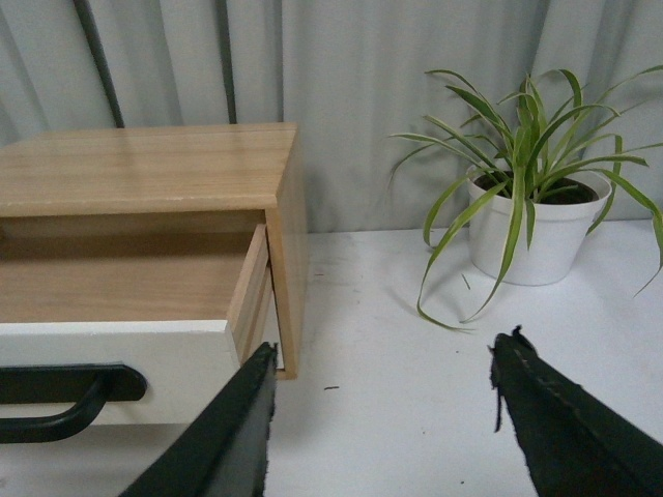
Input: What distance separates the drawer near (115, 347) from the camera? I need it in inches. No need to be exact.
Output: 9 inches or so.
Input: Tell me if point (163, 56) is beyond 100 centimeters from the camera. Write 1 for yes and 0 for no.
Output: 0
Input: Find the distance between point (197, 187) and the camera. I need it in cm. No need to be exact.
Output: Roughly 35 centimeters.
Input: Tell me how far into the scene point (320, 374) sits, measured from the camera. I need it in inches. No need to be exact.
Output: 18 inches from the camera.
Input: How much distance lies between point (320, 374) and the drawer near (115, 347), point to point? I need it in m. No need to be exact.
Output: My estimate is 0.26 meters.
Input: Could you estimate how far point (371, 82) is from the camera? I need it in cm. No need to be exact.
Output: I'd estimate 59 centimeters.
